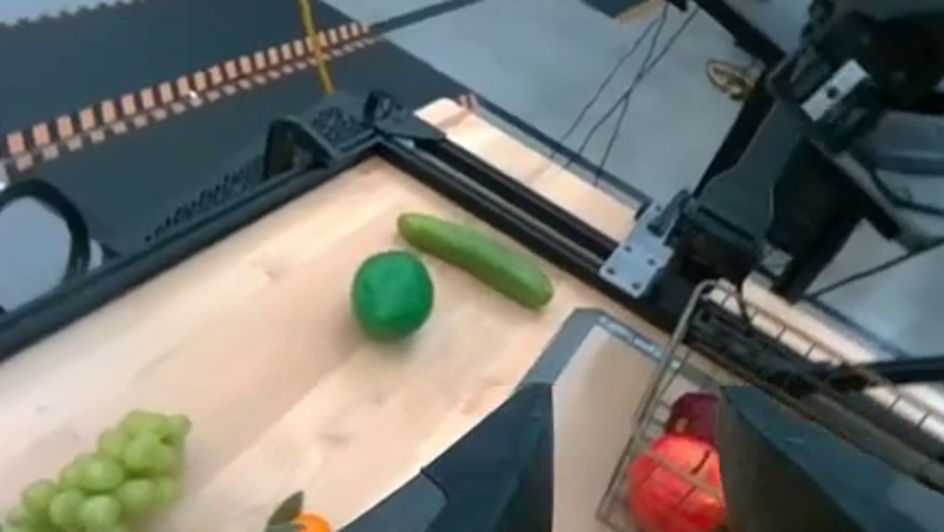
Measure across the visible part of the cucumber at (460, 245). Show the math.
Physical size ~ 16.4 cm
Opposite edges: (402, 214), (552, 295)
Apparent size = sqrt((552 - 402)**2 + (295 - 214)**2) = 170 px
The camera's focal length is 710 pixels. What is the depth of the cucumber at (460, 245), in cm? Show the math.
Depth = focal length * physical size / apparent size = 710 * 16.4 / 170 = 68.5 cm
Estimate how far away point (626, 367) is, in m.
0.683
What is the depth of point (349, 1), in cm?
286.4
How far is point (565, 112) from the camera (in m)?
2.879
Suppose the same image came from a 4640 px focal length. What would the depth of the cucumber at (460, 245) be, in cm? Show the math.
Depth = focal length * physical size / apparent size = 4640 * 16.4 / 170 = 447.6 cm
